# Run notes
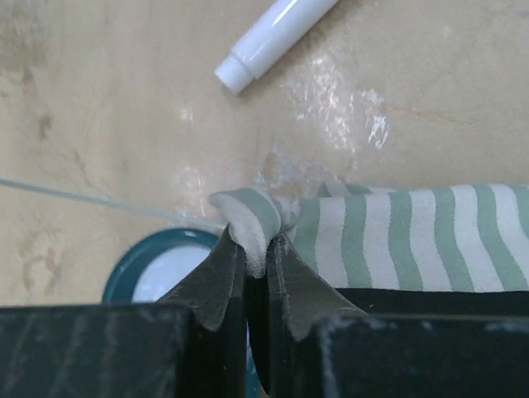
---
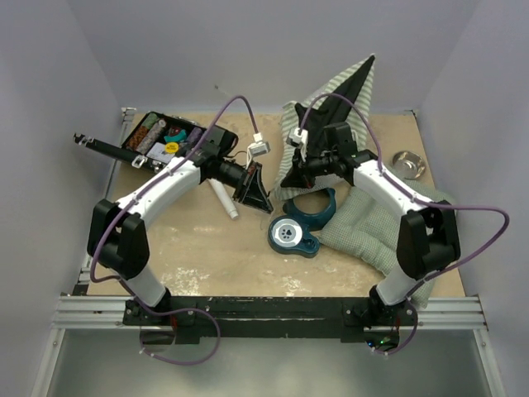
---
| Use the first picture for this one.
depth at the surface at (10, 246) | 0.360 m |
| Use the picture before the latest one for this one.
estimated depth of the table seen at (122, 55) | 0.371 m |
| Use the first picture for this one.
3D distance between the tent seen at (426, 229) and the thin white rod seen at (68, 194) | 0.282 m |
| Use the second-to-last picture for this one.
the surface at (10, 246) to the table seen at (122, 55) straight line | 0.190 m |
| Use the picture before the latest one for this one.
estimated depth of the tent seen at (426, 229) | 0.273 m |
